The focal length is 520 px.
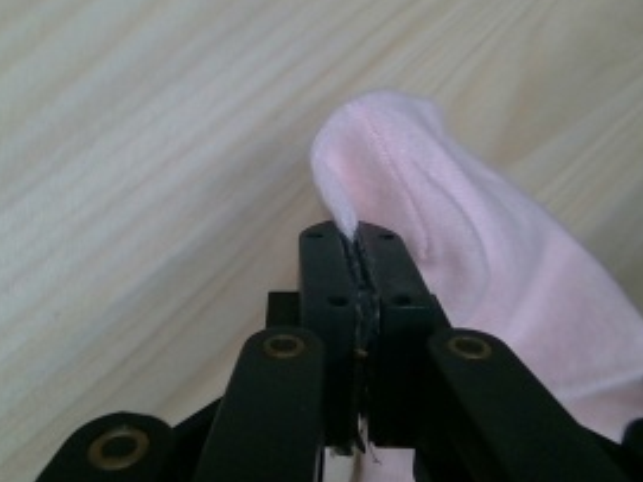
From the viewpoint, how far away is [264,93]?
0.15 metres

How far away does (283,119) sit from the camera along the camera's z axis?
0.496ft

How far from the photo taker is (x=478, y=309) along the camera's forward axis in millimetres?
120

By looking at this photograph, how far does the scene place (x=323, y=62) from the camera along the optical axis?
0.16 m

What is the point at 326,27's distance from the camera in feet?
0.53

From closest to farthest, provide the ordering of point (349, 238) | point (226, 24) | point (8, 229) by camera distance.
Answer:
1. point (349, 238)
2. point (8, 229)
3. point (226, 24)

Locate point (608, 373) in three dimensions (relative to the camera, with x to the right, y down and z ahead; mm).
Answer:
(54, 25, 100)

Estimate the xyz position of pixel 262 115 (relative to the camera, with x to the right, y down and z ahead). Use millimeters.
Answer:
(-17, -37, 150)

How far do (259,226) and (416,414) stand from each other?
0.08 metres

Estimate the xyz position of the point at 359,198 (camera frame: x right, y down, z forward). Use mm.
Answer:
(8, -9, 113)

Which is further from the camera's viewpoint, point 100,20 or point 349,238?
point 100,20

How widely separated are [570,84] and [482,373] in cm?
14.5

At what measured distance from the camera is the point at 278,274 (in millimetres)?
141

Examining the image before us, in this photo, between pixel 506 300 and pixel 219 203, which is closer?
pixel 506 300

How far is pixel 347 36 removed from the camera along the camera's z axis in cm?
16.2

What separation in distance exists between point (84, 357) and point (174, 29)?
0.10 meters

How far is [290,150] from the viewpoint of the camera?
14.9cm

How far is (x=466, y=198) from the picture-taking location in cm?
11.7

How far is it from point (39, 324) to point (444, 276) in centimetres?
9.9

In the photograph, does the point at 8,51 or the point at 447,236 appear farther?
the point at 8,51

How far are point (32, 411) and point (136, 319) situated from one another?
1.26 inches

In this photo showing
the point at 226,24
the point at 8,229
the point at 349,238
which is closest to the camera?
the point at 349,238
